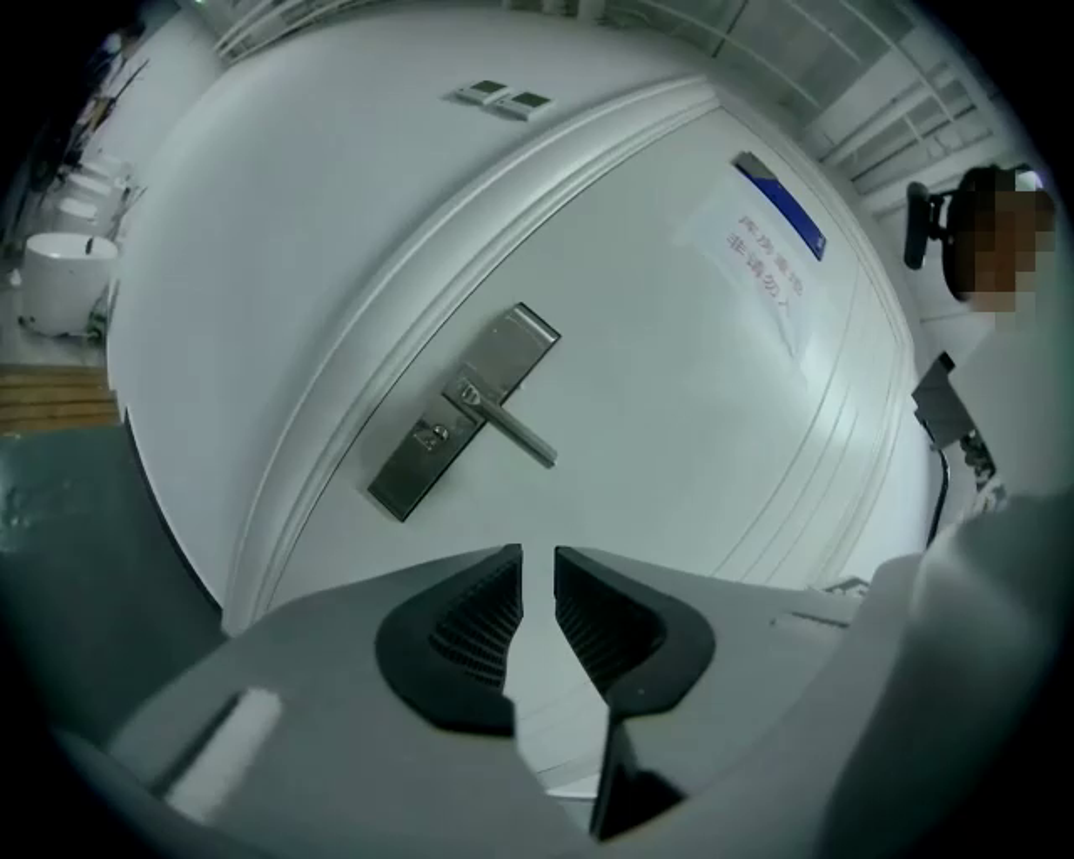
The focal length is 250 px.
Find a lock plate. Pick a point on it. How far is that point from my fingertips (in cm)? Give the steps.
Where the fingertips would meet: pixel (553, 540), depth ≈ 11.0 cm
Lock plate: pixel (521, 338), depth ≈ 26.0 cm
Forward = object depth − fingertip depth = 26.0 − 11.0 = 15.0 cm
Right of the fingertips ≈ -2.4 cm
Down from the fingertips ≈ -14.5 cm
Total distance = √(forward² + right² + down²) = √(15.0² + (-2.4)² + (-14.5)²) = 21.0 cm
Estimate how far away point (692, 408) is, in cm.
26.9
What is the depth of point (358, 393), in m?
0.255
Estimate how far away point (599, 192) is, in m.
0.256
